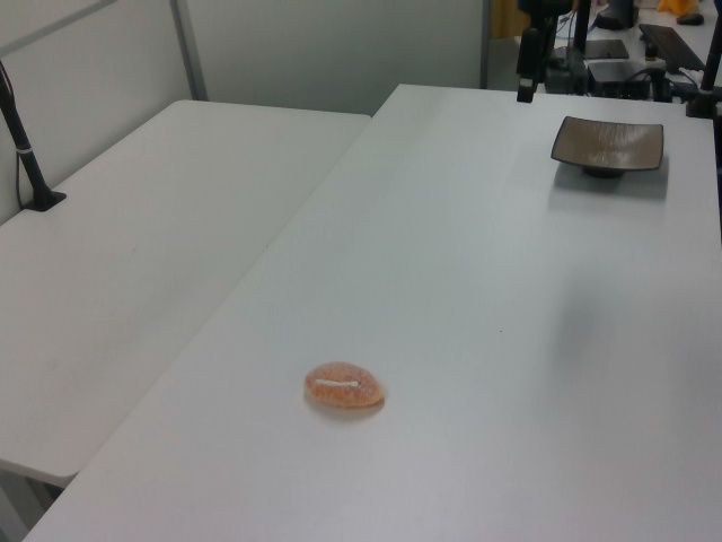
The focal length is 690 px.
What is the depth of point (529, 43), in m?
0.917
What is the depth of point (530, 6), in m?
0.925
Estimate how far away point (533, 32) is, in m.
0.911
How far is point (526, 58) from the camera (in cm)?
95.4
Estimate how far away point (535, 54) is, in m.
0.920
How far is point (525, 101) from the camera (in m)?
0.981
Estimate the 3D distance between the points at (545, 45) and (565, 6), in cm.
5.5
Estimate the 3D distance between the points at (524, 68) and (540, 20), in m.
0.065
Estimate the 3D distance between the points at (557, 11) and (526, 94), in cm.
11.3
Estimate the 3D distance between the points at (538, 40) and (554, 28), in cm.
7.7
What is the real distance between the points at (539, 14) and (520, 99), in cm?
11.7
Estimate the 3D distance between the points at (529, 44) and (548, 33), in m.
0.052
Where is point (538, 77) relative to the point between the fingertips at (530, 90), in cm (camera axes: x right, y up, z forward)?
1.9, 2.8, 2.8
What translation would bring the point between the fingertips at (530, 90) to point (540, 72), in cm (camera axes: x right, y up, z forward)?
2.1, 3.4, 2.4
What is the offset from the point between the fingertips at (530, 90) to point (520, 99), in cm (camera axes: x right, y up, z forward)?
-2.3, -2.2, -3.6
